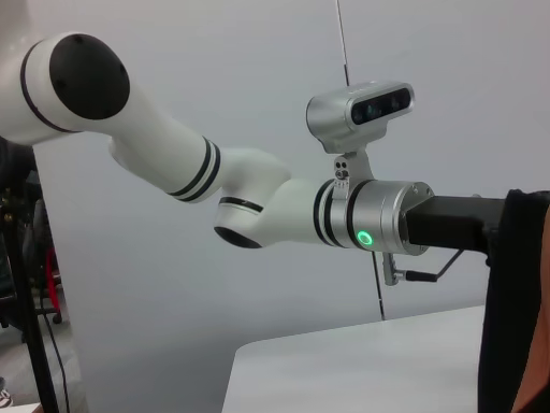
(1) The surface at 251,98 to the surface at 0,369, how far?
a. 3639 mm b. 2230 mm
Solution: b
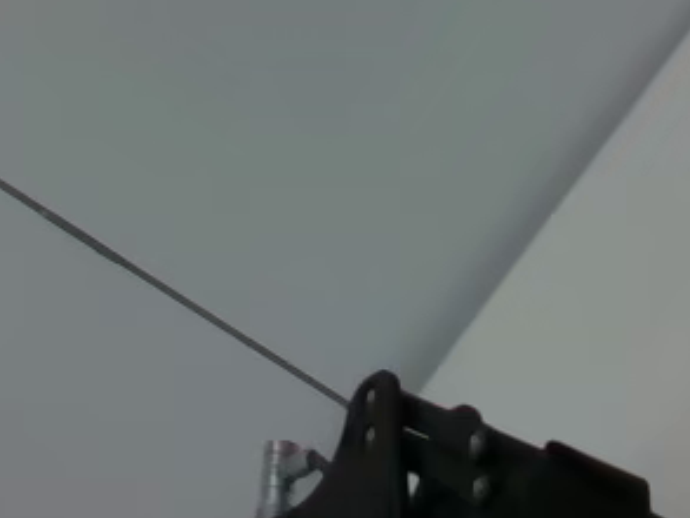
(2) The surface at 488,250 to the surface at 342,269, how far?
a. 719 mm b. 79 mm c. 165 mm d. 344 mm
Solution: b
